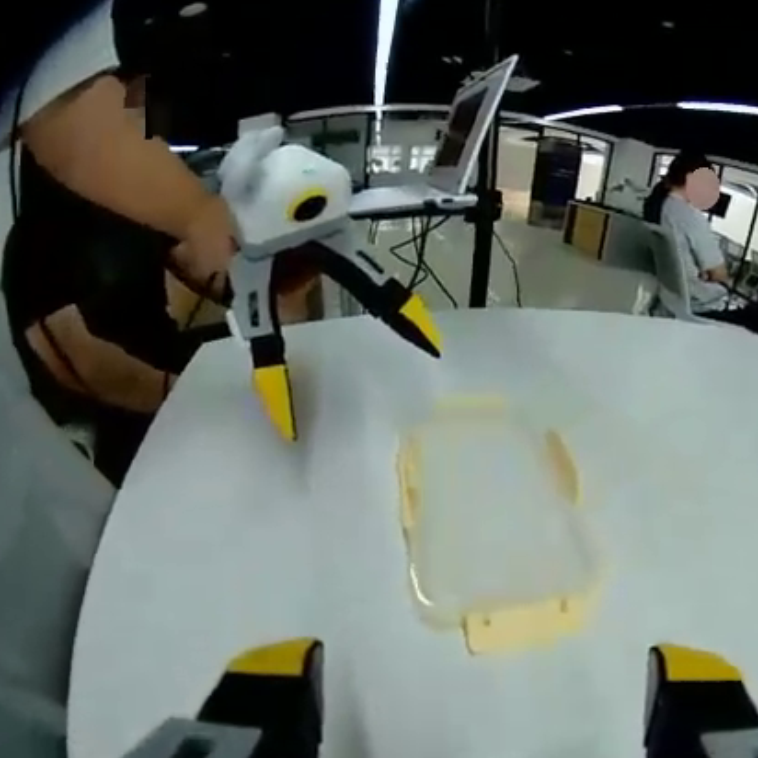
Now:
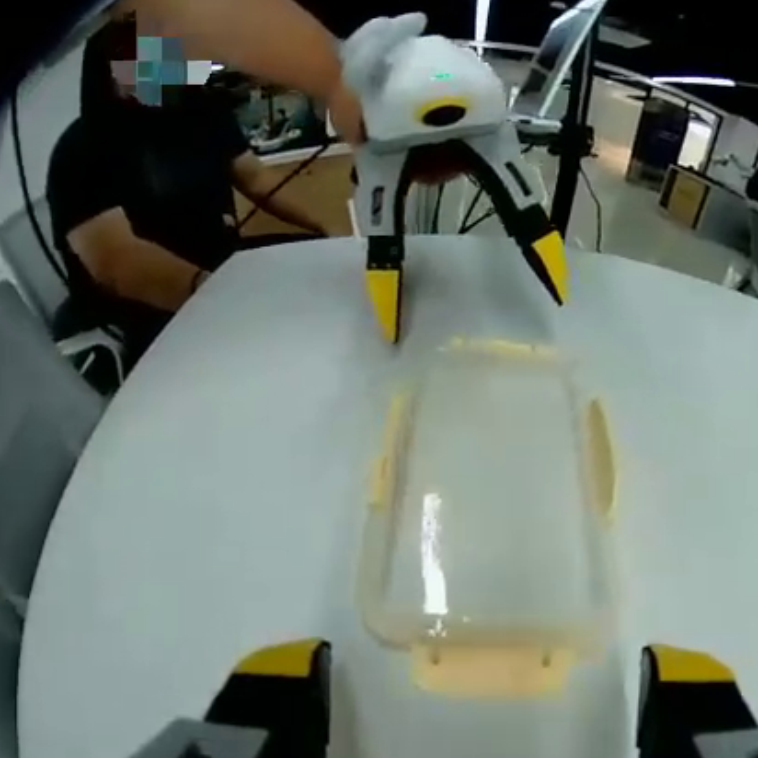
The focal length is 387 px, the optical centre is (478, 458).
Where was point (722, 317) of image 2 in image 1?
[634, 341]
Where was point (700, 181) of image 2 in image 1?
[599, 211]
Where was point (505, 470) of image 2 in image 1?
[492, 489]
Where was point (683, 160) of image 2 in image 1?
[580, 194]
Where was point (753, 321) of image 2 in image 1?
[662, 338]
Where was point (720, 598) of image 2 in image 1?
[676, 547]
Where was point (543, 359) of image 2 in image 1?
[498, 405]
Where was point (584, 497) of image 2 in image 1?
[554, 497]
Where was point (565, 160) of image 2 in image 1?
[480, 227]
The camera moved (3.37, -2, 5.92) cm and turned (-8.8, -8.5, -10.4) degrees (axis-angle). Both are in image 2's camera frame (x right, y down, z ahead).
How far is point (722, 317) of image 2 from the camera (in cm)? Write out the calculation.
In image 1: (634, 341)
Lens distortion: too large to triangulate
Depth ≈ 35.7 cm
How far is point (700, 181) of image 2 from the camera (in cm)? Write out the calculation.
In image 1: (599, 211)
Lens distortion: too large to triangulate
Depth ≈ 265.8 cm
